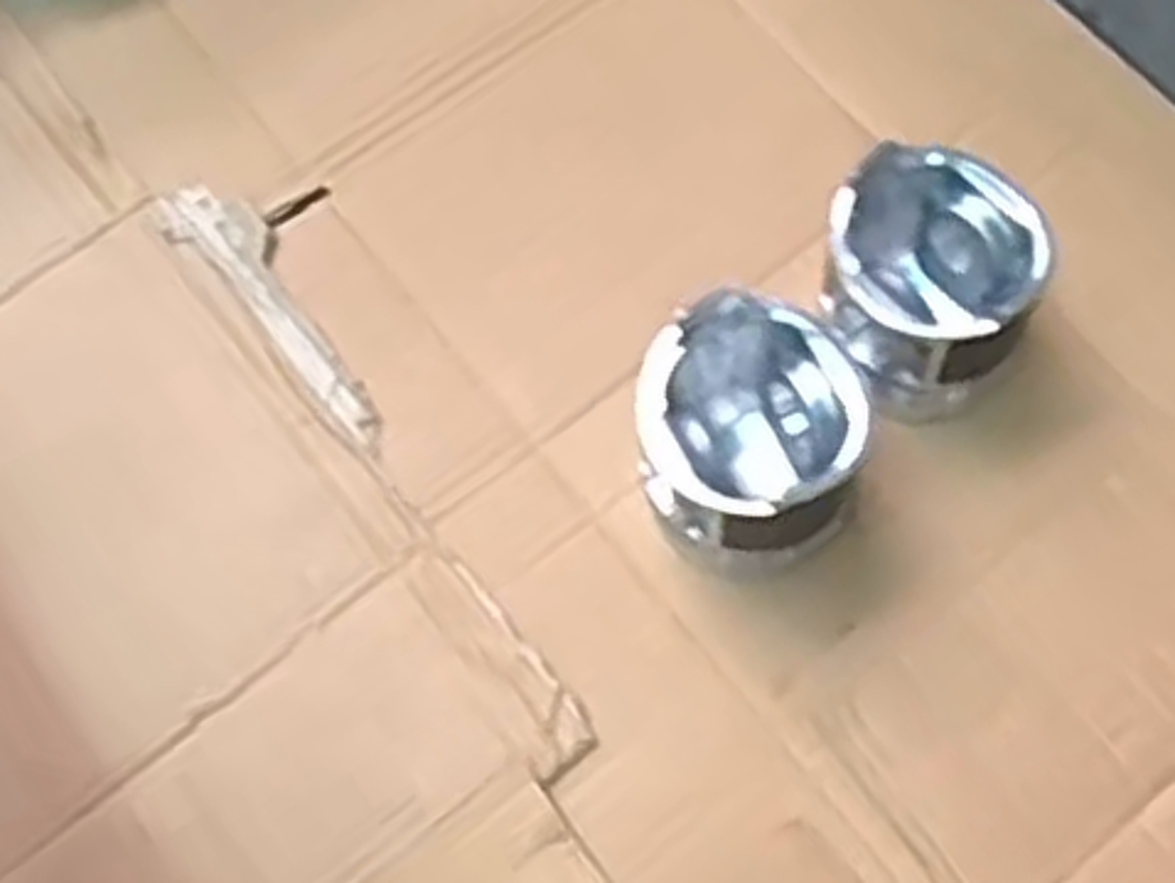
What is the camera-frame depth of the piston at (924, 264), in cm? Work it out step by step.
Opposite edges: (938, 145), (938, 417)
True size across the view: about 10.8 cm
Apparent size = 417 - 145 = 272 px
Focal length: about 1560 px
Depth = focal length * true size / apparent size = 1560 * 10.8 / 272 = 61.9 cm
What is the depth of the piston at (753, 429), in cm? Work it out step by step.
Opposite edges: (748, 289), (748, 572)
True size across the view: about 10.7 cm
Apparent size = 572 - 289 = 283 px
Depth = focal length * true size / apparent size = 1560 * 10.7 / 283 = 59.0 cm
